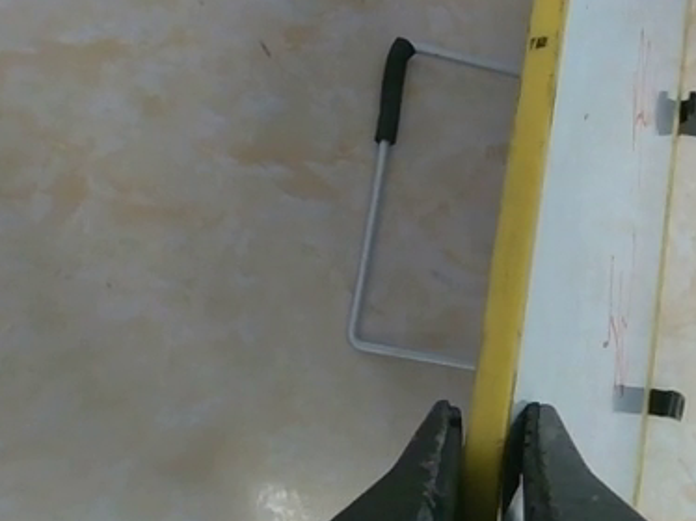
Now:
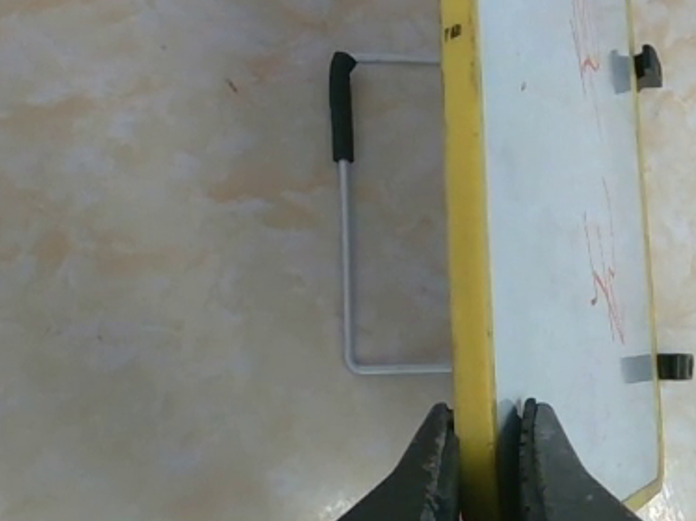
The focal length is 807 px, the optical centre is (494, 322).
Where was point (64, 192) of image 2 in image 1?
[86, 136]
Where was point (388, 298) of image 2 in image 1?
[399, 278]
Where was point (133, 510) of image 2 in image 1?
[127, 464]
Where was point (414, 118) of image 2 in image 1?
[440, 103]
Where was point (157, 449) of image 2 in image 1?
[157, 405]
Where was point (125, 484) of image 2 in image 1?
[122, 437]
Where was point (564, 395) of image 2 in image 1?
moved
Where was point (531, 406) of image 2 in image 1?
on the gripper
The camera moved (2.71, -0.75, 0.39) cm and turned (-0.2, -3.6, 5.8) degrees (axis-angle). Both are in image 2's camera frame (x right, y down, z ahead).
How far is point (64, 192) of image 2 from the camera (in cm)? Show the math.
Match in image 1: (86, 136)
Lens distortion: small
Without the rotation = (86, 136) rotated by (0.2, 3.6, -5.8) degrees = (131, 177)
Shift in x = 131 - 64 = 67 px
Pixels from centre = 131 - 494 = -363 px
Depth = (focal length * move right - pixels from centre * move ahead) / shift = (807 * 2.71 - (-363) * 0.39) / 67 = (2186.97 - (-141.57)) / 67 = 2328.54 / 67 = 34.8 cm
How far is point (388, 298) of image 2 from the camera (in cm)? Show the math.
Match in image 1: (399, 278)
Lens distortion: small
Without the rotation = (399, 278) rotated by (0.2, 3.6, -5.8) degrees = (446, 283)
Shift in x = 446 - 388 = 58 px
Pixels from centre = 446 - 494 = -48 px
Depth = (focal length * move right - pixels from centre * move ahead) / shift = (807 * 2.71 - (-48) * 0.39) / 58 = (2186.97 - (-18.72)) / 58 = 2205.69 / 58 = 38.0 cm
